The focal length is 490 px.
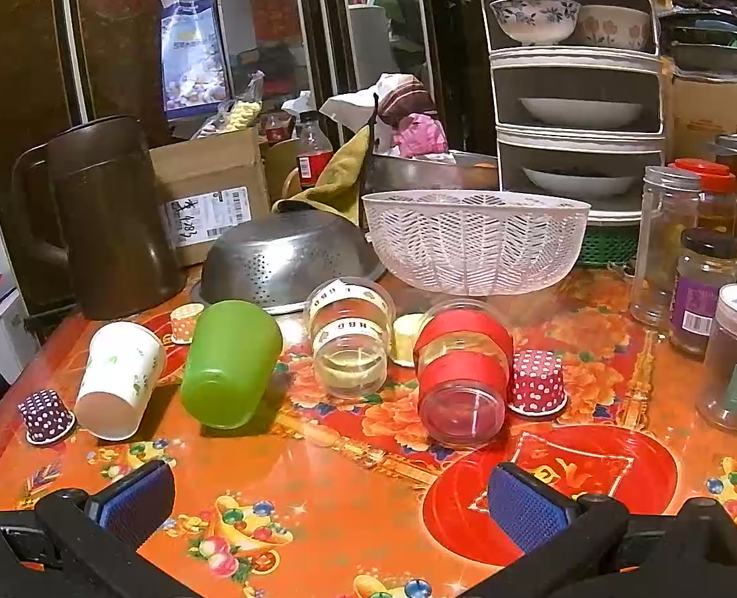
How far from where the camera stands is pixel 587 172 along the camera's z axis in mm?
581

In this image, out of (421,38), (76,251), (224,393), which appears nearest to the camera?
(224,393)

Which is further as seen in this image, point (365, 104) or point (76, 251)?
point (365, 104)

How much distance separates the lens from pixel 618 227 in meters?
0.563

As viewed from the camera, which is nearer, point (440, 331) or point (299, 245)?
point (440, 331)

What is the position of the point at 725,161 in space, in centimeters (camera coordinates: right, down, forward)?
(42.2, -17.2, 45.4)

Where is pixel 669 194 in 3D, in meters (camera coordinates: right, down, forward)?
(0.274, -0.101, 0.382)

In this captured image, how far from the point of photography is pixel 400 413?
14.07 inches

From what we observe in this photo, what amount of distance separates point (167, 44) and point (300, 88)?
353mm

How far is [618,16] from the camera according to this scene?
0.479 m

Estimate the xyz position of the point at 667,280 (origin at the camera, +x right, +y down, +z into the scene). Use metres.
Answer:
(0.284, -0.024, 0.407)

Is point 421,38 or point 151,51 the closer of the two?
point 151,51

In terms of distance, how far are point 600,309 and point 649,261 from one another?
0.079m

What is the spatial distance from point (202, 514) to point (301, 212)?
47.5 centimetres

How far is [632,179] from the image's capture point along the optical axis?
55.4cm

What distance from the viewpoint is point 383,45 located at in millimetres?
1183

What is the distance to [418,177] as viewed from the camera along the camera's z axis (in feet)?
2.502

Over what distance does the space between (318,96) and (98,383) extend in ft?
3.462

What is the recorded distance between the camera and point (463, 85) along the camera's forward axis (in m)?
1.251

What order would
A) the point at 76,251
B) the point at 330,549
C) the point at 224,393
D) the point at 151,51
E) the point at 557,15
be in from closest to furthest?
1. the point at 330,549
2. the point at 224,393
3. the point at 557,15
4. the point at 76,251
5. the point at 151,51

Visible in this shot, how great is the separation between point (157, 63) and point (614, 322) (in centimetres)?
113.9

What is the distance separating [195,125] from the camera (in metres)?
1.064

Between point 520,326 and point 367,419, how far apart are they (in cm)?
19.4
